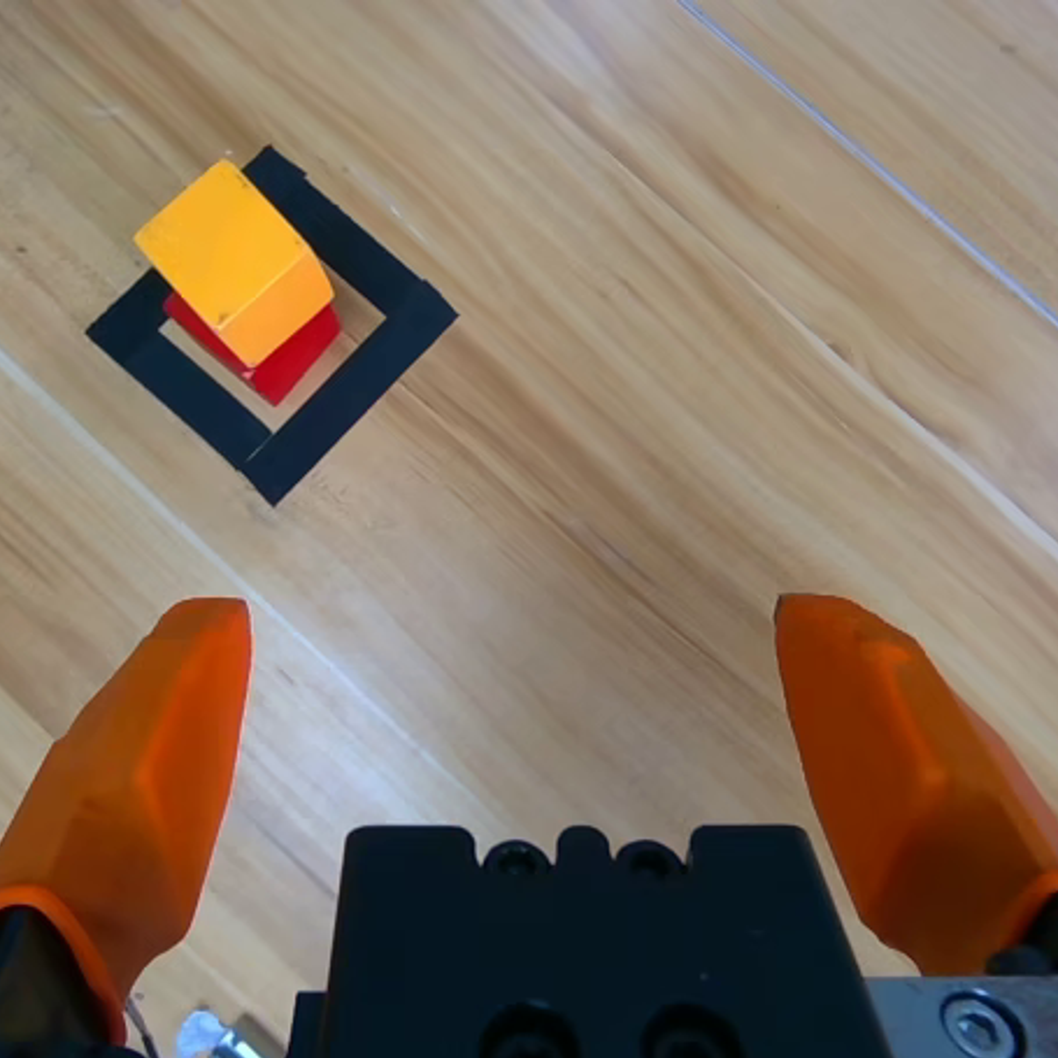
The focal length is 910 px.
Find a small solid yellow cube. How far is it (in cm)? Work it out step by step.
Pixel: (224, 245)
Endpoints: (178, 195), (296, 330)
Apparent size = √((296 - 178)² + (330 - 195)²) = 179 px
Real size ≈ 5.3 cm
Distance = focal length · real size / apparent size = 910 · 5.3 / 179 = 26.9 cm
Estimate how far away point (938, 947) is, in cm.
10.4
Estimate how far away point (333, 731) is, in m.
0.338
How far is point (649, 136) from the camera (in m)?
0.355
